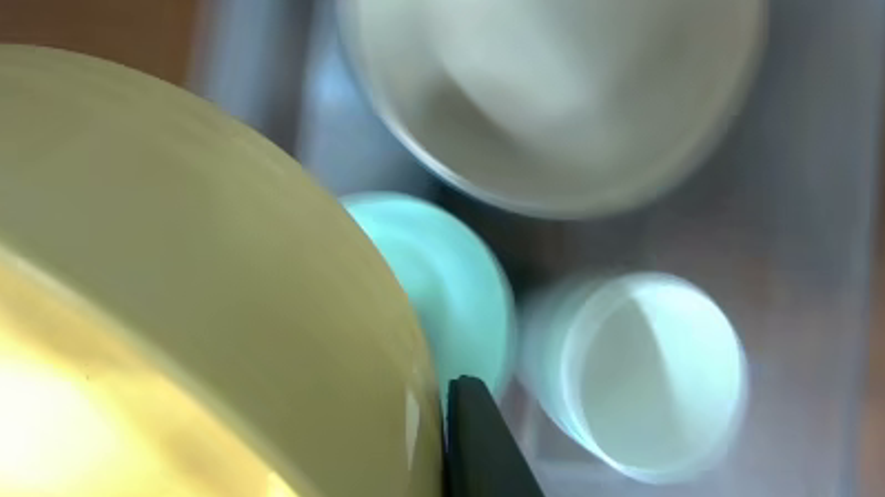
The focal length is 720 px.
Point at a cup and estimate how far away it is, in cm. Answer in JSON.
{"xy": [633, 373], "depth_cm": 28.9}
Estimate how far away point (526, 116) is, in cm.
38.9
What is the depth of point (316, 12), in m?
0.382
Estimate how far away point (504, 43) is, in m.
0.385
